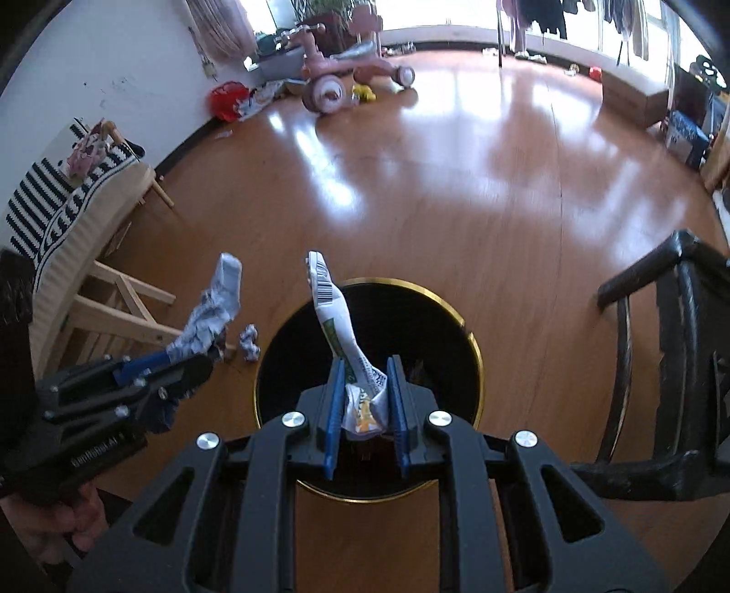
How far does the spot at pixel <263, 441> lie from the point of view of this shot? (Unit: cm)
About 6.6 cm.

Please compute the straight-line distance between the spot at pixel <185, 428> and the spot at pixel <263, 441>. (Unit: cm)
About 69.5 cm.

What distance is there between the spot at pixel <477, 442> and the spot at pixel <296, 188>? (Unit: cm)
About 98.9 cm.

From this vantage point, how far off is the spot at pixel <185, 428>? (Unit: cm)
About 53.7 cm.

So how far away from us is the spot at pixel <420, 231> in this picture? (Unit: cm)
About 68.7 cm.

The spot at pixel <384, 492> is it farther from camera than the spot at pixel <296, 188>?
No.

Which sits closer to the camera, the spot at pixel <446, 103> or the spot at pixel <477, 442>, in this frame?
The spot at pixel <477, 442>.

